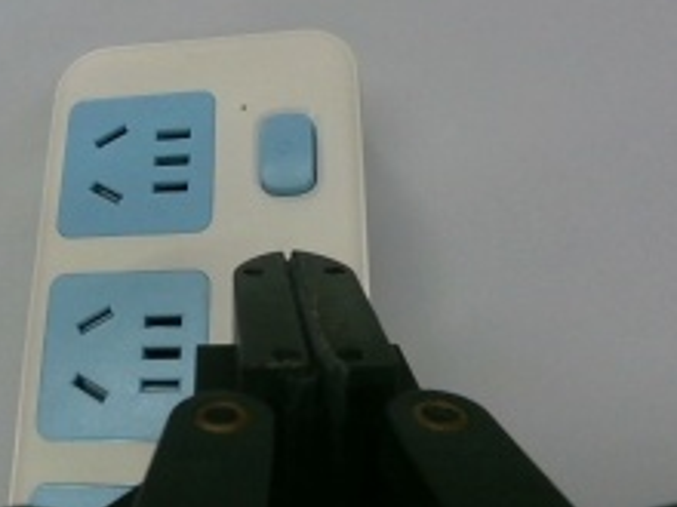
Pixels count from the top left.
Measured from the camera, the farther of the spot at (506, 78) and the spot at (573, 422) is the spot at (506, 78).
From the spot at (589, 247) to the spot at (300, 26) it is 9.6 centimeters.
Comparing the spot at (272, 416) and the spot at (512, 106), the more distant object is the spot at (512, 106).
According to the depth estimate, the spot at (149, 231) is 13.5 centimeters from the camera.
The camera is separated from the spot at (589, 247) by 16.7 centimeters.
